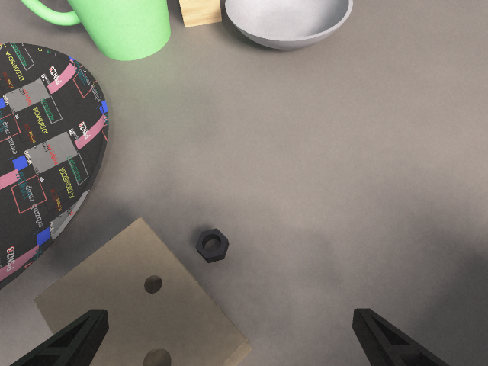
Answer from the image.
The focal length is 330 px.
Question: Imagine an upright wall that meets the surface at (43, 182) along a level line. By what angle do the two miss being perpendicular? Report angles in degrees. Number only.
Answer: 0

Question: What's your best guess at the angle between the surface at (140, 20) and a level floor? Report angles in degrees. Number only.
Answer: 85

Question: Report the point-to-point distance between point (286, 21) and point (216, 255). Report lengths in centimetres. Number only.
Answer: 21.7

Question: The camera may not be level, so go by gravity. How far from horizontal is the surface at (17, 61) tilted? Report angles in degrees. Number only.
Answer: 24

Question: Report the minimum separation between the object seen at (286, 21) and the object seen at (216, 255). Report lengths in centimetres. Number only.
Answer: 14.7

